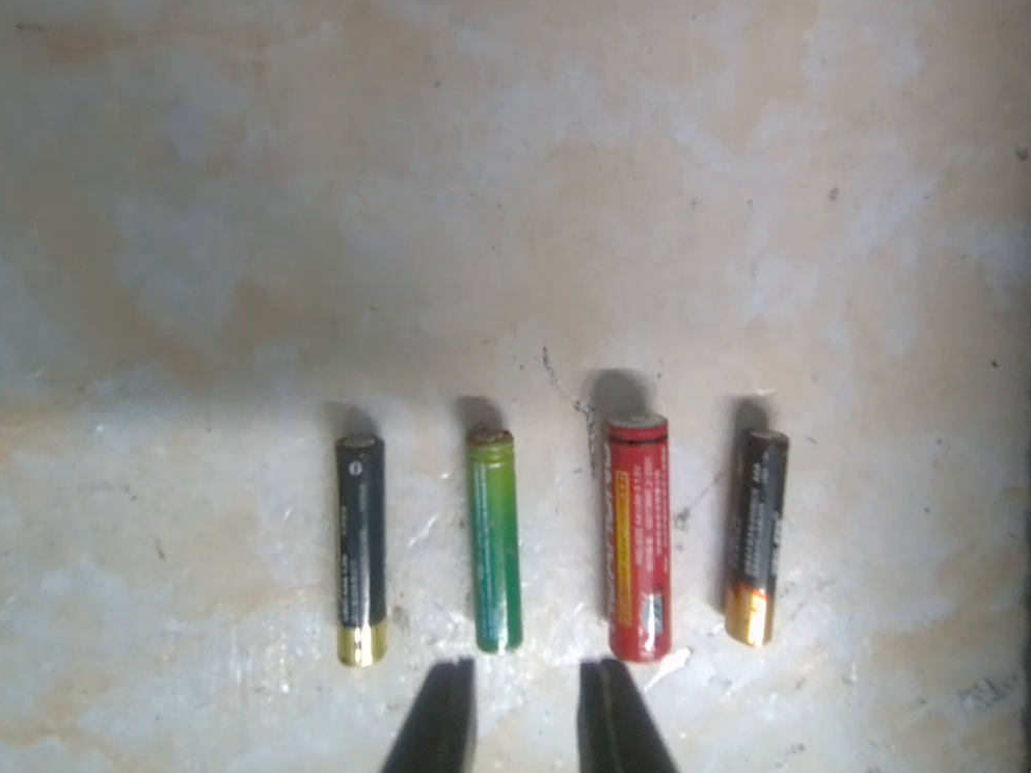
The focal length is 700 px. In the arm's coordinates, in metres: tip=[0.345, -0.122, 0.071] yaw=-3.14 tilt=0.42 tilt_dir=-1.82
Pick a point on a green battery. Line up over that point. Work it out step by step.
Green battery: at (495, 541)
Going straight down, the gripper lands at: (519, 544)
Error right in the picture: about -0.005 m
Error up in the picture: about 0.002 m
Picture right, in the arm's axes = (cos(yaw), sin(yaw)) = (cos(-3.14), sin(-3.14)) = (-1.000, -0.002)
Picture up, in the arm's axes = (-sin(yaw), cos(yaw)) = (0.002, -1.000)
Move = error right * picture right + error up * picture up = -0.005 * (-1.000, -0.002) + 0.002 * (0.002, -1.000) = (0.005, -0.002) m
Target = tip + move = (0.345, -0.122) + (0.005, -0.002) = (0.350, -0.124) m
Length of the move = sqrt(0.005^2 + (-0.002)^2) = 0.005 m
Lined up to begin with (within 0.02 m)? 0.005 < 0.02, so yes
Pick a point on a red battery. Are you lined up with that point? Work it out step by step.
Red battery: at (639, 536)
Going straight down, the gripper lands at: (519, 544)
Error right in the picture: about 0.024 m
Error up in the picture: about 0.003 m
Picture right, in the arm's axes = (cos(yaw), sin(yaw)) = (cos(-3.14), sin(-3.14)) = (-1.000, -0.002)
Picture up, in the arm's axes = (-sin(yaw), cos(yaw)) = (0.002, -1.000)
Move = error right * picture right + error up * picture up = 0.024 * (-1.000, -0.002) + 0.003 * (0.002, -1.000) = (-0.024, -0.003) m
Target = tip + move = (0.345, -0.122) + (-0.024, -0.003) = (0.321, -0.125) m
Length of the move = sqrt((-0.024)^2 + (-0.003)^2) = 0.024 m
Lined up (within 0.02 m)? 0.024 >= 0.02, so no
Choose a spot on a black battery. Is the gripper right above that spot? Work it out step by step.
Black battery: at (360, 547)
Going straight down, the gripper lands at: (519, 544)
Error right in the picture: about -0.032 m
Error up in the picture: about 0.002 m
Picture right, in the arm's axes = (cos(yaw), sin(yaw)) = (cos(-3.14), sin(-3.14)) = (-1.000, -0.002)
Picture up, in the arm's axes = (-sin(yaw), cos(yaw)) = (0.002, -1.000)
Move = error right * picture right + error up * picture up = -0.032 * (-1.000, -0.002) + 0.002 * (0.002, -1.000) = (0.032, -0.002) m
Target = tip + move = (0.345, -0.122) + (0.032, -0.002) = (0.377, -0.124) m
Length of the move = sqrt(0.032^2 + (-0.002)^2) = 0.032 m
Lined up (within 0.02 m)? 0.032 >= 0.02, so no
